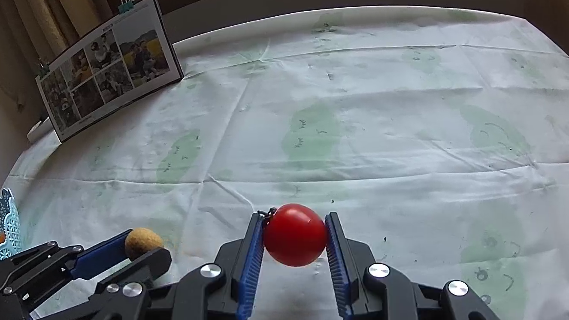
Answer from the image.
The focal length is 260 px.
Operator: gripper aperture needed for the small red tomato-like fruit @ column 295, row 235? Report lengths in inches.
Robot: about 1.1in
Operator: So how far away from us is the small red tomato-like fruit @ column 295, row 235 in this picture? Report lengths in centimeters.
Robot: about 10.9cm
